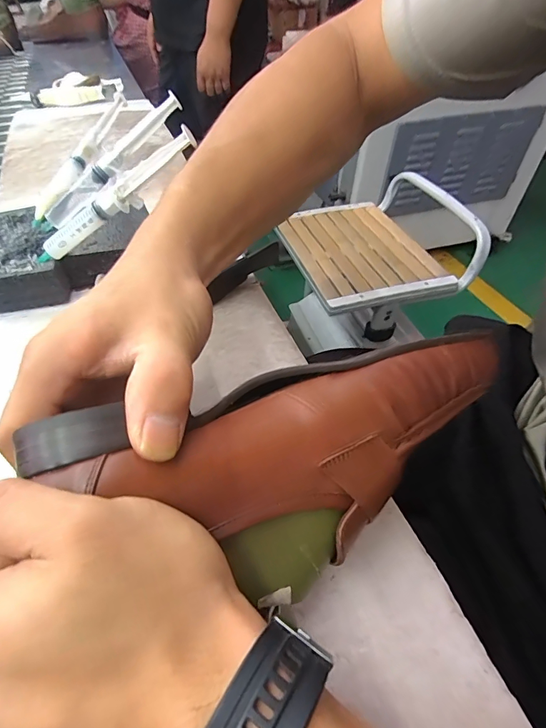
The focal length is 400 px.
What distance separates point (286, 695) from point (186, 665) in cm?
2.9

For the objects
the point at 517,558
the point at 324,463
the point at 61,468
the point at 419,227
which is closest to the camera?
the point at 61,468

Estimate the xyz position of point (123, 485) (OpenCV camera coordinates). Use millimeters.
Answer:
(-58, 48, 147)

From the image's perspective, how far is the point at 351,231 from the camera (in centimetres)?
97.3

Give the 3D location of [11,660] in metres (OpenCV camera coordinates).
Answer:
(-0.071, 0.081, 0.099)

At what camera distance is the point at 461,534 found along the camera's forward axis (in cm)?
35.4

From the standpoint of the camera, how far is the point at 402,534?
0.721 ft

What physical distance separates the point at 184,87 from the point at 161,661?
4.911 ft

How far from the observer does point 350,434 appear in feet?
0.596

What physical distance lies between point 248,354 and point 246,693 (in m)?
0.222

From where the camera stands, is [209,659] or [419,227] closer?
[209,659]

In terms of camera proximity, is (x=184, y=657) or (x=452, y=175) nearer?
(x=184, y=657)

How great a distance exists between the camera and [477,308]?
1052 mm

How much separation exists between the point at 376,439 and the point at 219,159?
0.617ft

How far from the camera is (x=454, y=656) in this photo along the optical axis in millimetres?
181

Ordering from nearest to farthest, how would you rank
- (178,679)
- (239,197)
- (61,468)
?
(178,679) < (61,468) < (239,197)

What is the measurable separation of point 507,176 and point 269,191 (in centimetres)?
162.6

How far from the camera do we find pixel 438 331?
3.539 ft

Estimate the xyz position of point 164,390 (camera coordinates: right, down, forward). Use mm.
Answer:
(-43, 11, 151)

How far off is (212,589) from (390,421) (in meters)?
0.106

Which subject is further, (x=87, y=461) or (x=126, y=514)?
(x=87, y=461)

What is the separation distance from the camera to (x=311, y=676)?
11.5cm

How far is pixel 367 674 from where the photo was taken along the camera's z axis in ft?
0.571
